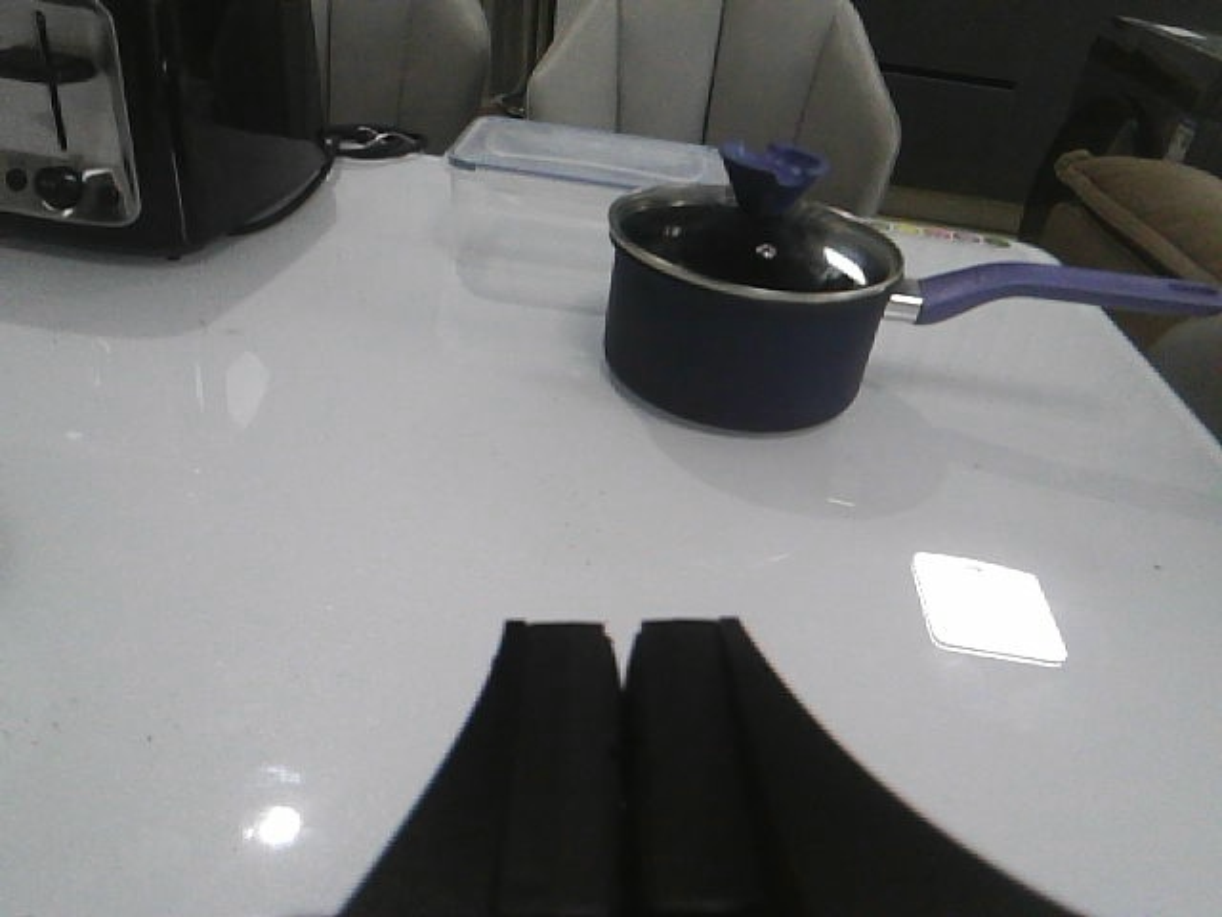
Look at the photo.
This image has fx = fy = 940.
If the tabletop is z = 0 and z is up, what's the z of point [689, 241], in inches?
about 3.7in

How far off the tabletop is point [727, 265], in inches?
about 3.7in

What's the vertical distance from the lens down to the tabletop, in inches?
about 10.7in

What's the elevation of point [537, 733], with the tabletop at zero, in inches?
about 7.8in

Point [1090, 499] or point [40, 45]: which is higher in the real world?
point [40, 45]

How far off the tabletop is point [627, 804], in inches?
about 7.8in

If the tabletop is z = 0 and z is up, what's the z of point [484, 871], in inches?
about 8.1in

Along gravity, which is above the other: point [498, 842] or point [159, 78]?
point [498, 842]

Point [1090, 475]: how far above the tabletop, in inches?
about 0.0in

